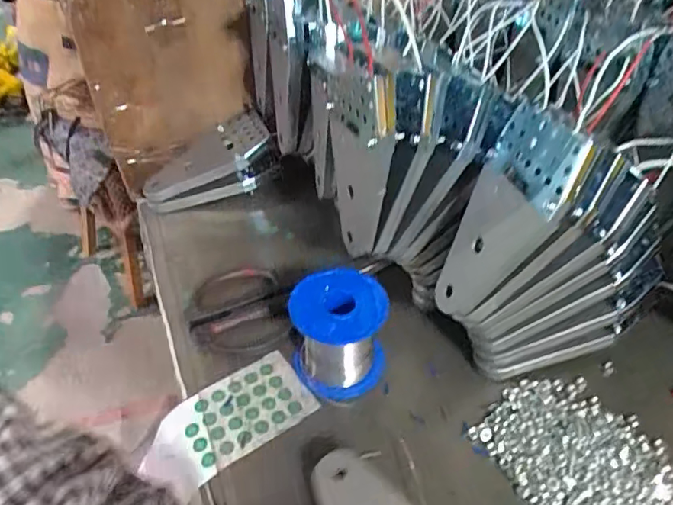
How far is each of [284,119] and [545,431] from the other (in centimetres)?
30.0

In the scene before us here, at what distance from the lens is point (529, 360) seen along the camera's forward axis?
0.382m

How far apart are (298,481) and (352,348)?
0.092 meters

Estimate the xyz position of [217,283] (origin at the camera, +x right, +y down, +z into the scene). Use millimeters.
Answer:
(-99, 26, 454)

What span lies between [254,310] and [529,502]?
0.778 ft

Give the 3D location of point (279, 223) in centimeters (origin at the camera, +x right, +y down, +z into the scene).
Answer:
(-5.4, -2.8, 52.1)

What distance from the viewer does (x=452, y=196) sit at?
35.8cm

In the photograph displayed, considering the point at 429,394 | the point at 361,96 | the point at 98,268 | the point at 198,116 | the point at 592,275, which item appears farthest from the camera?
the point at 98,268

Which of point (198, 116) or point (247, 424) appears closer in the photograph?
point (247, 424)

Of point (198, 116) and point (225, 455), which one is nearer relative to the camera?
point (225, 455)

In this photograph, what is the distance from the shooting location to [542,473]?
328 millimetres

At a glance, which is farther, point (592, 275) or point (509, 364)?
point (509, 364)

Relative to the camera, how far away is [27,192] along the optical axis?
2122 millimetres

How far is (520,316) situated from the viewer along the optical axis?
0.357m

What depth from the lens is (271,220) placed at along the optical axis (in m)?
0.532

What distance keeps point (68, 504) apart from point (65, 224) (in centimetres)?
192.4

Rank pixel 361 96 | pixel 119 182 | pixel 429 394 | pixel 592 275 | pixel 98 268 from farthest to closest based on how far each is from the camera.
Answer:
pixel 98 268
pixel 119 182
pixel 429 394
pixel 592 275
pixel 361 96

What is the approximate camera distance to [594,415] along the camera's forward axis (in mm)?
360

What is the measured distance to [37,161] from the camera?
2226 millimetres

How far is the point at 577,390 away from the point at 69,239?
6.072 feet

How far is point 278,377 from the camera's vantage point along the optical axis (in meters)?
0.396

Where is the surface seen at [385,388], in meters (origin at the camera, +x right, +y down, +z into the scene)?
(0.035, 0.096, 0.385)

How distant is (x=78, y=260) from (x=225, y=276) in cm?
151.7
